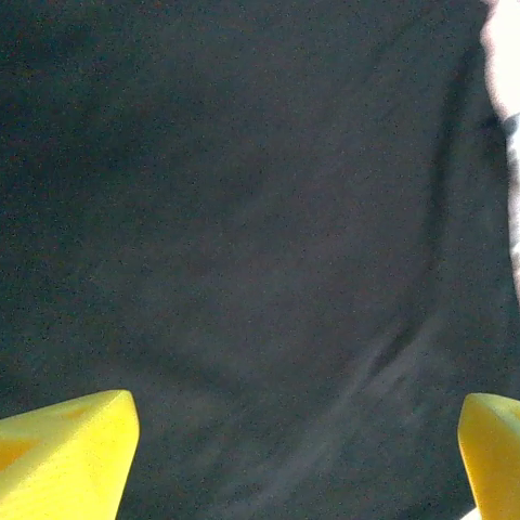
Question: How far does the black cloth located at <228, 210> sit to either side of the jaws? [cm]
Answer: 4.1 centimetres to the left

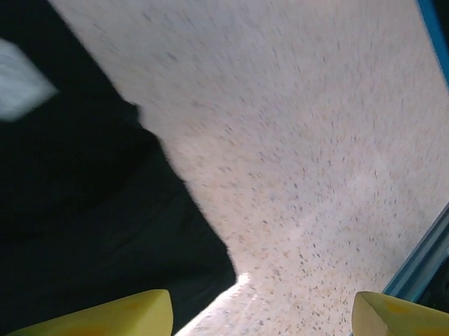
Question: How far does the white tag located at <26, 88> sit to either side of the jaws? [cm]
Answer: 13.4 centimetres to the left

